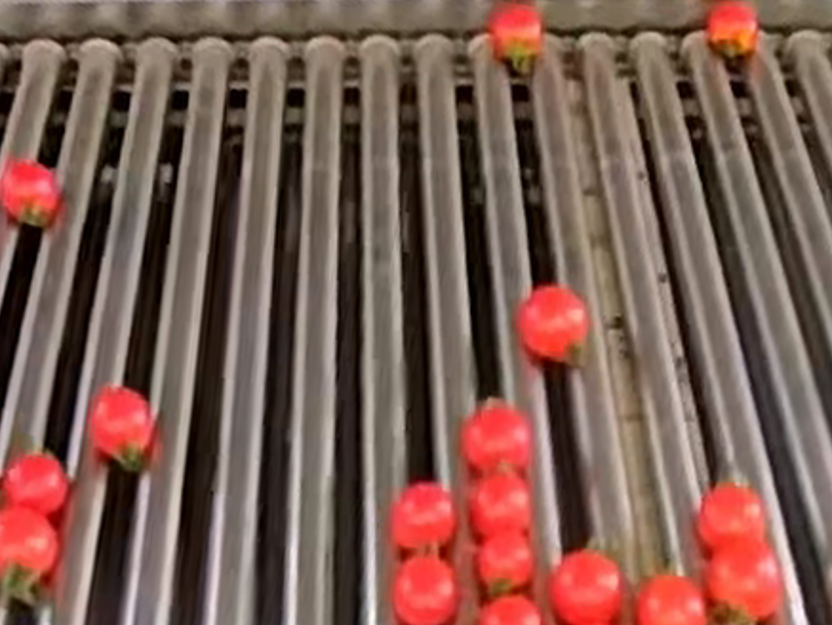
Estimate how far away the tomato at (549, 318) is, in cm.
68.2
